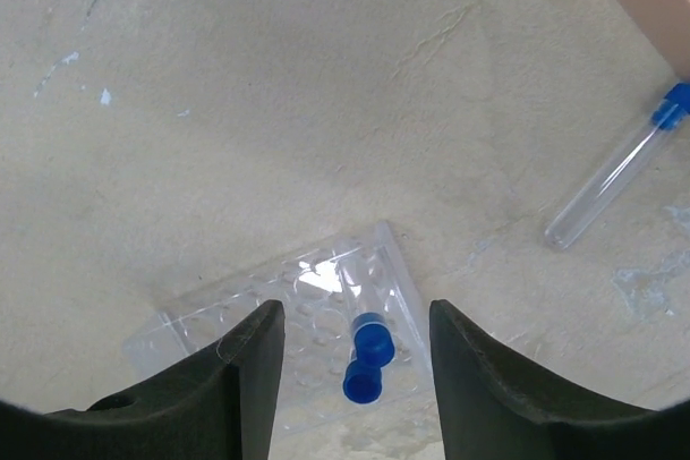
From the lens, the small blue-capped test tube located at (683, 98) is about 19.9 cm away.
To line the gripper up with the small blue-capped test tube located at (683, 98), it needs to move 13.3 cm right.
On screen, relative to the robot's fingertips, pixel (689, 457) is lower.
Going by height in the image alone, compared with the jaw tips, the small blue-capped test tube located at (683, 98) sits higher.
